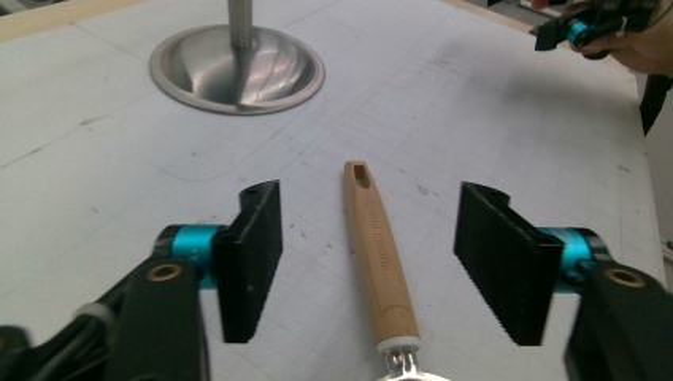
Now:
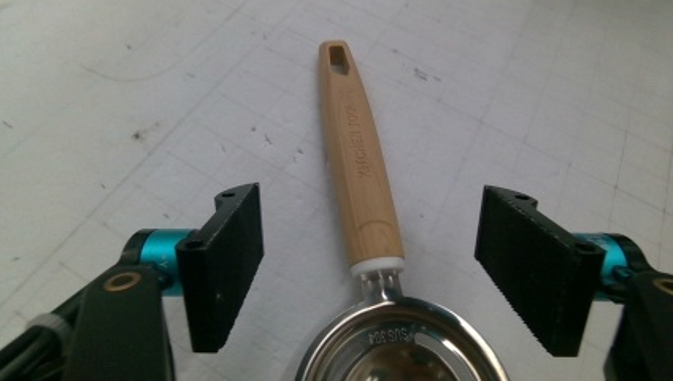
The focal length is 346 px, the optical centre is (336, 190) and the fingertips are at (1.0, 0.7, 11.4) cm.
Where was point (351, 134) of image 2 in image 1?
[374, 235]
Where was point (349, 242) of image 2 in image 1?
[375, 322]
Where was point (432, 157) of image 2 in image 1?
[435, 257]
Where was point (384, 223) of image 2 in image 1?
[404, 307]
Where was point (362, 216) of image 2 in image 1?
[386, 301]
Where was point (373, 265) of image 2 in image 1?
[396, 342]
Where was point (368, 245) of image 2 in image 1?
[392, 325]
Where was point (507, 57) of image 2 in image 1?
[488, 180]
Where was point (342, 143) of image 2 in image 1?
[367, 241]
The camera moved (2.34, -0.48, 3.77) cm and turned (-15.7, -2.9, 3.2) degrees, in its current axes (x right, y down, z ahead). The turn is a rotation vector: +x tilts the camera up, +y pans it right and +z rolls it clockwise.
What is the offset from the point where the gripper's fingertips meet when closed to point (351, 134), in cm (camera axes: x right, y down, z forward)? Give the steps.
Same point in image 1: (374, 235)
Lens distortion: small
Without the rotation = (374, 235) rotated by (15.7, 2.9, -3.2) degrees = (392, 137)
Shift in x = 392 − 351 = 41 px
Pixels from centre = 392 − 336 = 56 px
Depth = (focal length × move right − pixels from centre × move ahead) / shift = (346 × 2.34 − 56 × 3.77) / 41 = (809.64 − 211.12) / 41 = 598.52 / 41 = 14.6 cm
Right of the camera = (x − centre x) × depth / focal length = (351 − 336) × 14.6 / 346 = 0.6 cm
Down from the camera = (y − centre y) × depth / focal length = (134 − 190) × 14.6 / 346 = -2.4 cm
Offset = (right, down, depth) − fingertips = (0.6, -2.4, 14.6) − (1.0, 0.7, 11.4) = (-0.4, -3.1, 3.2) cm
Between the fingers? no
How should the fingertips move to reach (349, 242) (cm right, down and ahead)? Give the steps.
Same point in image 1: (375, 322)
Lens distortion: small
Without the rotation = (375, 322) rotated by (15.7, 2.9, -3.2) degrees = (394, 219)
Shift in x = 394 − 349 = 45 px
Pixels from centre = 394 − 336 = 58 px
Depth = (focal length × move right − pixels from centre × move ahead) / shift = (346 × 2.34 − 58 × 3.77) / 45 = (809.64 − 218.66) / 45 = 590.98 / 45 = 13.1 cm
Right of the camera = (x − centre x) × depth / focal length = (349 − 336) × 13.1 / 346 = 0.5 cm
Down from the camera = (y − centre y) × depth / focal length = (242 − 190) × 13.1 / 346 = 2.0 cm
Offset = (right, down, depth) − fingertips = (0.5, 2.0, 13.1) − (1.0, 0.7, 11.4) = (-0.5, 1.3, 1.7) cm
Between the fingers? maybe
